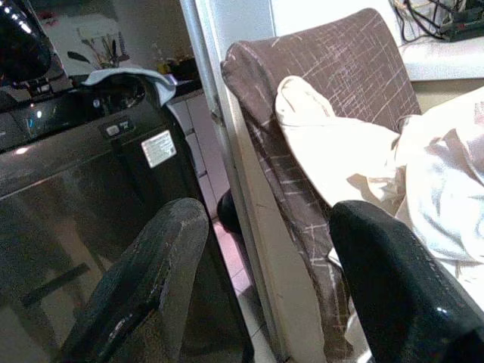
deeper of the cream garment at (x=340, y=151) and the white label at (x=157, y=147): white label
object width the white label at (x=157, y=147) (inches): 2.2
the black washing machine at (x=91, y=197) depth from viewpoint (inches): 18.1
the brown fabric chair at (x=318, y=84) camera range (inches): 15.0
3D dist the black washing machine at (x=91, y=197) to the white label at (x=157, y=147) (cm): 13.3
